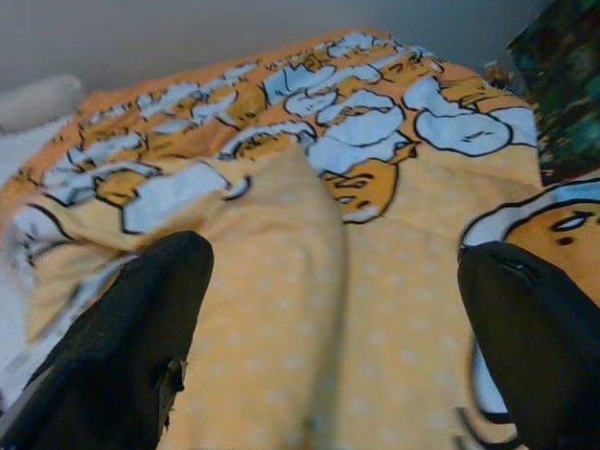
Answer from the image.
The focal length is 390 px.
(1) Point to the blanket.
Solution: column 281, row 283
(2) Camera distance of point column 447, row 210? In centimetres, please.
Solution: 39.1
